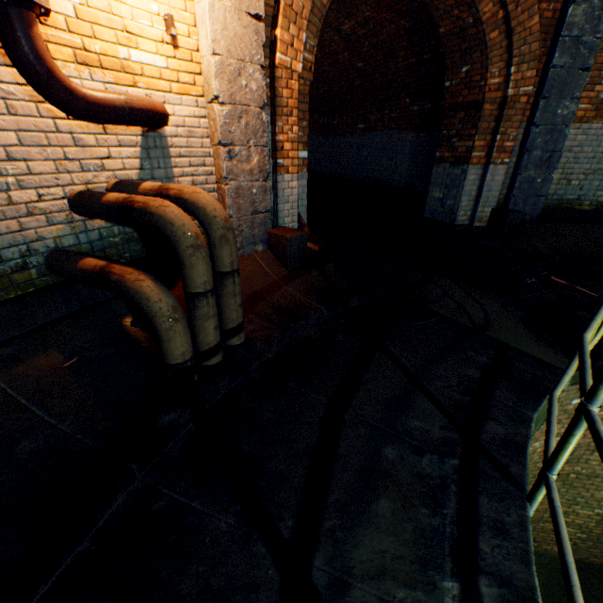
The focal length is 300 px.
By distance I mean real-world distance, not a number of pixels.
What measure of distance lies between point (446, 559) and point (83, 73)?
3859 mm

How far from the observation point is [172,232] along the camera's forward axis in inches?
79.0

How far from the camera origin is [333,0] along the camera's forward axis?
6660 mm

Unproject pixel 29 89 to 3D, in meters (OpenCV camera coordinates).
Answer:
(-1.86, -1.45, 2.06)

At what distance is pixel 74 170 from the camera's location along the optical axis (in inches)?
94.2

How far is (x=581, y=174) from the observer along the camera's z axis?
18.4ft

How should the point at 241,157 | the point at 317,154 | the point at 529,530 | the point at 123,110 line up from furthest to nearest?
the point at 317,154 > the point at 241,157 > the point at 123,110 > the point at 529,530

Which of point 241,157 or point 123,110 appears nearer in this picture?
point 123,110

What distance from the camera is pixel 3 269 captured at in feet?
7.03

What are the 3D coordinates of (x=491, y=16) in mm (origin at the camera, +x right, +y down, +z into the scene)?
(2848, -4276, 4523)

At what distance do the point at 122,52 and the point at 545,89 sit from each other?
20.0 ft

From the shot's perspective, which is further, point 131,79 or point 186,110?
point 186,110

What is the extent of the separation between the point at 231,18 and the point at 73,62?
1513mm

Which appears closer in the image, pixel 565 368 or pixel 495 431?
pixel 495 431

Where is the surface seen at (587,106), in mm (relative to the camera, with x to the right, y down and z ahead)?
(4894, -3330, 5160)

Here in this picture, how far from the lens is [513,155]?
5.50 metres

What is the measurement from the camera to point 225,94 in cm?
305

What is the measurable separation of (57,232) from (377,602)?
3108 millimetres

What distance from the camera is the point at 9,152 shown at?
6.72 feet

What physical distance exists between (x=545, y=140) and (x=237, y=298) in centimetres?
614

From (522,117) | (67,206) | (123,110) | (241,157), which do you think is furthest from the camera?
(522,117)

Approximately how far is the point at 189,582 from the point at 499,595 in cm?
135

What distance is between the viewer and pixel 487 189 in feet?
18.5
